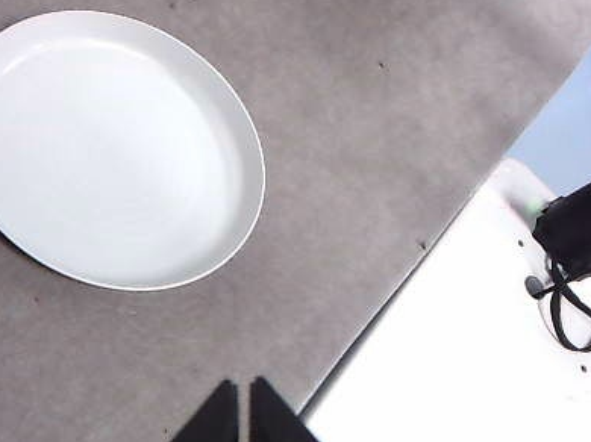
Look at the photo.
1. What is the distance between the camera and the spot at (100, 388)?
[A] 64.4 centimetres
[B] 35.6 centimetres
B
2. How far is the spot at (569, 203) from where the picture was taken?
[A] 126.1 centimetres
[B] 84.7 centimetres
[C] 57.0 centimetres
C
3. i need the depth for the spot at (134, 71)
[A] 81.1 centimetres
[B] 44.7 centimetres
B
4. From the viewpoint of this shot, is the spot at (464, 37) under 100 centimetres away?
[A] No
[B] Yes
B
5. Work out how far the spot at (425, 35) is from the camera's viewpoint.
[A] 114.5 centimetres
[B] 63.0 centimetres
B
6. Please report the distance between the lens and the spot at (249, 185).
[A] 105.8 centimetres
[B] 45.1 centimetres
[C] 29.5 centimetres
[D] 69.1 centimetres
B
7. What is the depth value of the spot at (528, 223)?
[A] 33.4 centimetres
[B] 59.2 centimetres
B
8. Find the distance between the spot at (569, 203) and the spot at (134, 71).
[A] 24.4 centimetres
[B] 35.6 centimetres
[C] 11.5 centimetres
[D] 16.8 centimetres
B
